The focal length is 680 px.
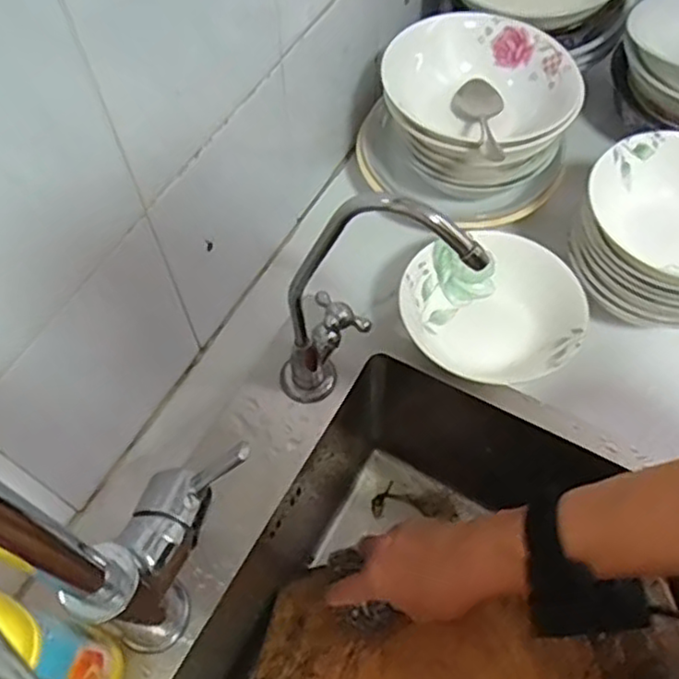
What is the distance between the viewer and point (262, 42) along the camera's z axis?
650 mm

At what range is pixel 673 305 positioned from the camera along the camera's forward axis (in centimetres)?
49.3

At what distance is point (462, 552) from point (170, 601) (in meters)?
0.194

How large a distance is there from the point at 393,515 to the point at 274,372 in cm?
23.1

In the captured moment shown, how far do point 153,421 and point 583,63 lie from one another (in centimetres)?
51.9

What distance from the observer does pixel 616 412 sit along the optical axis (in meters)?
0.533

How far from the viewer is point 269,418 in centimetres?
51.4

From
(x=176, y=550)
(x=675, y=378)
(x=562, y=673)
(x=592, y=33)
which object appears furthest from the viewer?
(x=592, y=33)

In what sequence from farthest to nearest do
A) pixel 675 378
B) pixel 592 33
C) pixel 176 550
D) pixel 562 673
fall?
pixel 592 33 > pixel 675 378 > pixel 562 673 > pixel 176 550

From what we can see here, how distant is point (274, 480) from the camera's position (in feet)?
1.620

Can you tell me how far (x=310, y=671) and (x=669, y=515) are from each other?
0.998 feet

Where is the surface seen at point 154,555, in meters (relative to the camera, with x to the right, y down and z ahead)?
(-0.105, 0.122, 0.385)

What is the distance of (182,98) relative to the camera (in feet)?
2.167

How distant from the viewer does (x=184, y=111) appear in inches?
26.18

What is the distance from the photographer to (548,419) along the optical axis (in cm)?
51.4

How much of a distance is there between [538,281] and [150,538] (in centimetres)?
34.9

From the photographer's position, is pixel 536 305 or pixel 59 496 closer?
pixel 59 496

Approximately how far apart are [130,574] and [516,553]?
21.6 centimetres

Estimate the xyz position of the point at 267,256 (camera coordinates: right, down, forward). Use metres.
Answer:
(-0.063, -0.073, 0.592)

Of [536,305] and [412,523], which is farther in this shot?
[536,305]

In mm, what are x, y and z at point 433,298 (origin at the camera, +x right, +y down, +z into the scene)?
(75, -33, 545)

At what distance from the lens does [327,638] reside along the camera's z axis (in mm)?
533
